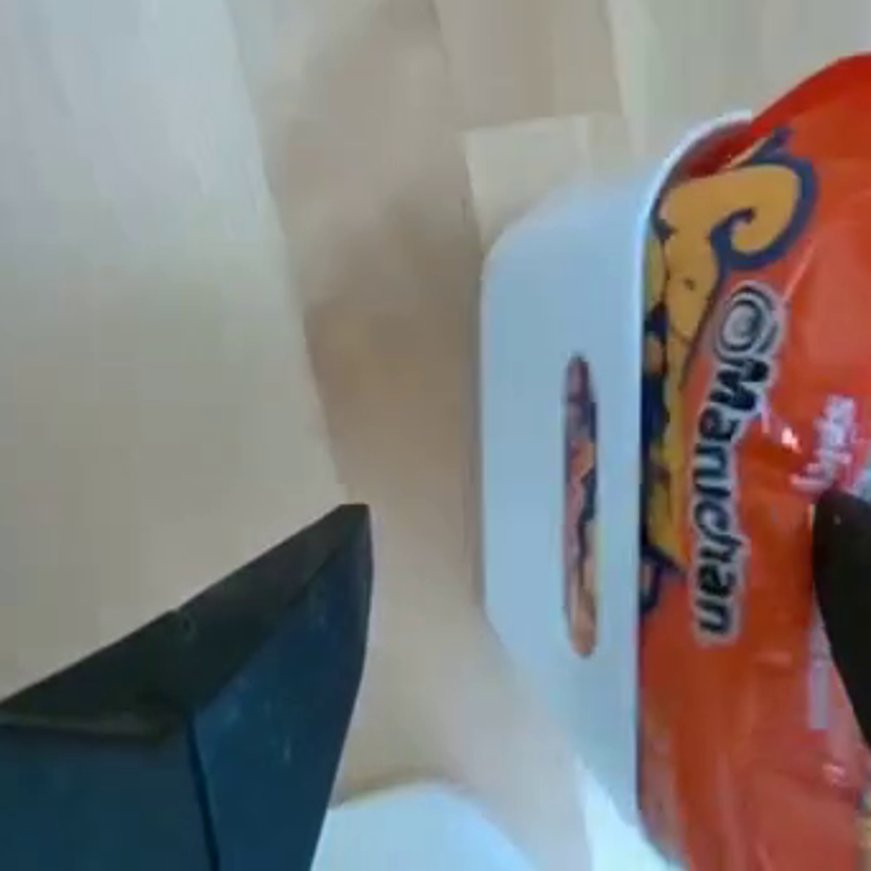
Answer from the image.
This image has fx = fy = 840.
I need to know whether the orange packet at [826, 245] is less than 0.9 inches from the hand's fingertips. (yes/no)

no

